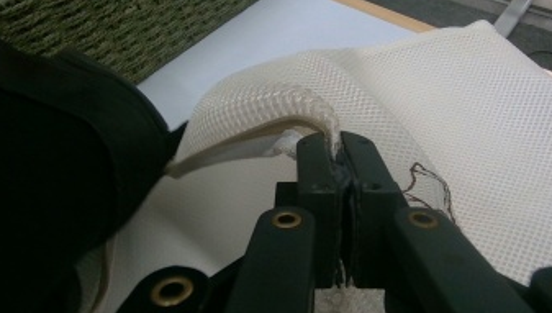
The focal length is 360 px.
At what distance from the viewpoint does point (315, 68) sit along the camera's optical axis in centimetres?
22.9

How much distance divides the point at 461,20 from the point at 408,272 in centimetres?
158.7

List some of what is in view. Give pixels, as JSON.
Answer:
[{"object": "mesh bag", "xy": [480, 125]}, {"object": "black garment", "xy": [30, 159]}]

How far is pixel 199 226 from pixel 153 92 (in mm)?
161

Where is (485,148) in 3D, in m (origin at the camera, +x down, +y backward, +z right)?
(-0.007, -0.274, 0.169)

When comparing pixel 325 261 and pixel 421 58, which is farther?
pixel 421 58

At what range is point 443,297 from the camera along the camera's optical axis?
5.1cm

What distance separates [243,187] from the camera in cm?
27.6

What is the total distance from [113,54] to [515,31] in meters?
1.49

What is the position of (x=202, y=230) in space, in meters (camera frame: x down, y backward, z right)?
(0.054, -0.271, -0.054)

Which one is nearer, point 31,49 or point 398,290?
point 398,290

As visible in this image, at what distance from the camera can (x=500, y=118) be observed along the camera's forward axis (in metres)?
0.28

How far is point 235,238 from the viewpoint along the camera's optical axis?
0.26m

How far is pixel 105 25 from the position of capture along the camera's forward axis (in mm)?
315

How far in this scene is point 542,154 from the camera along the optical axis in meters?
0.26

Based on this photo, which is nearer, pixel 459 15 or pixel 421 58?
pixel 421 58

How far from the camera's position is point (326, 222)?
0.258 feet

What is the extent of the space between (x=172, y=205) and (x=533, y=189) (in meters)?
0.27
